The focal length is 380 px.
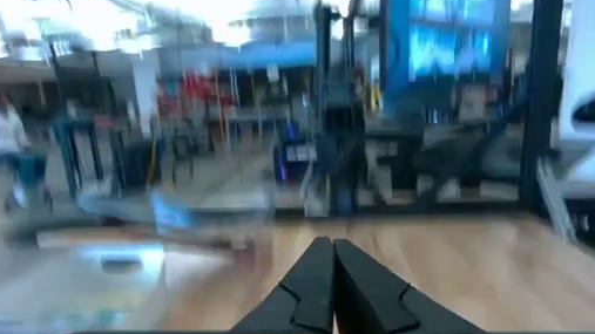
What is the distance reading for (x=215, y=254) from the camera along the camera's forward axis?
0.46 metres

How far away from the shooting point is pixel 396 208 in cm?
55.6

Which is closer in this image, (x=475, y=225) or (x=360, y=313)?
(x=360, y=313)

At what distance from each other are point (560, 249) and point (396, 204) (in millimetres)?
213

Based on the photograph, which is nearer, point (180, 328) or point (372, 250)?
point (180, 328)

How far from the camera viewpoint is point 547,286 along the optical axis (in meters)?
0.36

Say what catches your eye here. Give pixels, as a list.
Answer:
- clear tub (107,254)
- dark upright post (323,102)

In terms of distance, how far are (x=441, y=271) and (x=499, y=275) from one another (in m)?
0.06

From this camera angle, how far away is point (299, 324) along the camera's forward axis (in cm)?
5.9

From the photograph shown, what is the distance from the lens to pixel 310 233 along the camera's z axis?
497mm

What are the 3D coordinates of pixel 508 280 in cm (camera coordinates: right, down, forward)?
(21.5, 11.6, 37.8)

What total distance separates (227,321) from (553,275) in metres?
0.33

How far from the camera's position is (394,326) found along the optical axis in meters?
0.06

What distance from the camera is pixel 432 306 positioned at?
66mm

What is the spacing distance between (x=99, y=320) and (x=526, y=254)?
0.45 metres

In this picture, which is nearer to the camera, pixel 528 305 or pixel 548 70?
pixel 528 305

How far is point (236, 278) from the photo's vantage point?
40.8cm

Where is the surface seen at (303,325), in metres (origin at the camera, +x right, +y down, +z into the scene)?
(0.001, 0.025, 0.059)
